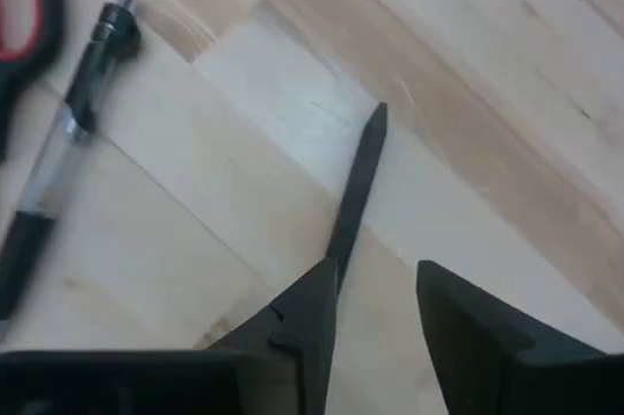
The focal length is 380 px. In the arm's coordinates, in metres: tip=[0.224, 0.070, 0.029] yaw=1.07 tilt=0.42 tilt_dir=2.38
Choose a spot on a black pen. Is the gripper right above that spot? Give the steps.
Black pen: pixel (358, 196)
Where the gripper would land: (355, 258)
Error right in the picture ≈ 0.002 m
Error up in the picture ≈ 0.026 m
Picture right, in the arm's axes = (cos(yaw), sin(yaw)) = (cos(1.07), sin(1.07)) = (0.480, 0.877)
Picture up, in the arm's axes = (-sin(yaw), cos(yaw)) = (-0.877, 0.480)
Move = error right × picture right + error up × picture up = 0.002 × (0.480, 0.877) + 0.026 × (-0.877, 0.480) = (-0.022, 0.014) m
Goal = tip + move = (0.224, 0.070) + (-0.022, 0.014) = (0.202, 0.084) m
Distance to move = √((-0.022)² + 0.014²) = 0.026 m
Lined up (within 0.02 m)? 0.026 ≥ 0.02, so no
